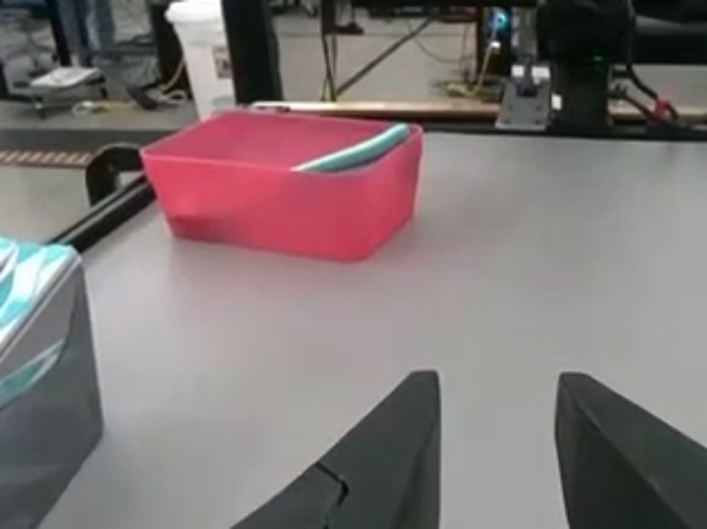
> What would you say the width of the red bin @ column 235, row 199 is? In inches, please. Roughly is fine. Just the number.
8
